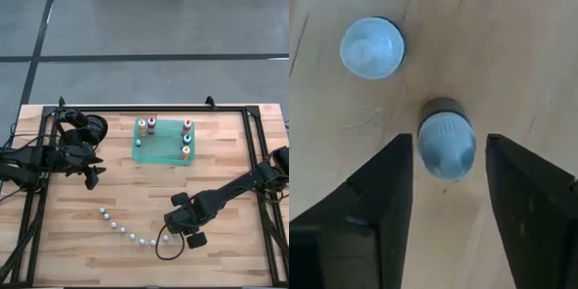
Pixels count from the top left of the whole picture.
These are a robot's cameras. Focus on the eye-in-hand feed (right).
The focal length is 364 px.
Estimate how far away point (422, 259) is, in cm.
14.7
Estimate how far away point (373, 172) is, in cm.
7.9
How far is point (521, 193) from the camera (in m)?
0.08
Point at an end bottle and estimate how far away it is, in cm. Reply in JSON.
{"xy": [446, 141], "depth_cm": 10.1}
